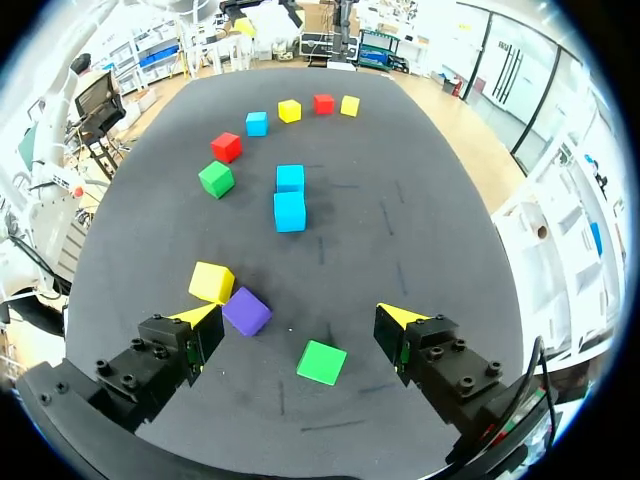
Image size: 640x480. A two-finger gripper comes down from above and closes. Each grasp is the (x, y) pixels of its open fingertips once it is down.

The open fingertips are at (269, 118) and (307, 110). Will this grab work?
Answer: Yes

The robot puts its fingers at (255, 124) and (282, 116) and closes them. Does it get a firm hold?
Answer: No

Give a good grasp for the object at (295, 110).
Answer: [[277, 118], [301, 111]]

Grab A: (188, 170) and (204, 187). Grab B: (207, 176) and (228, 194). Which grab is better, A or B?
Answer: B

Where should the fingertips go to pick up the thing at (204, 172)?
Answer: [[194, 186], [235, 193]]

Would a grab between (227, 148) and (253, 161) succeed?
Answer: No

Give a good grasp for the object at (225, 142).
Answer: [[207, 150], [242, 160]]

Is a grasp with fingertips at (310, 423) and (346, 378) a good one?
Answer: No

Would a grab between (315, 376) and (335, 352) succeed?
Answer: No

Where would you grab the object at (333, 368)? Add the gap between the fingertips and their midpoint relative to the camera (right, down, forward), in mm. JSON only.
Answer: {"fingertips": [[290, 350], [347, 369]], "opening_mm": 53, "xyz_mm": [10, 109, 156]}

